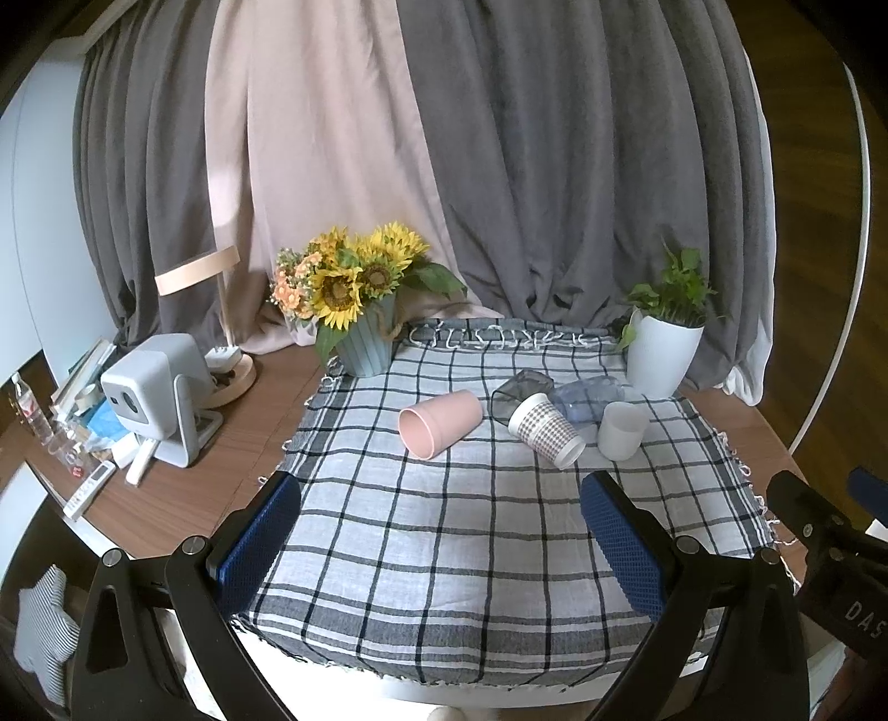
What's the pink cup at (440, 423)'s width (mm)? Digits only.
67

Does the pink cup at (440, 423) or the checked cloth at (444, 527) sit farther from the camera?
pink cup

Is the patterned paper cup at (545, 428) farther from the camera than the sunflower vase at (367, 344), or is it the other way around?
sunflower vase

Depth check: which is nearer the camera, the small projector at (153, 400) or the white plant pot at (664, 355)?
small projector

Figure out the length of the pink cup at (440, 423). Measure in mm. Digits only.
122

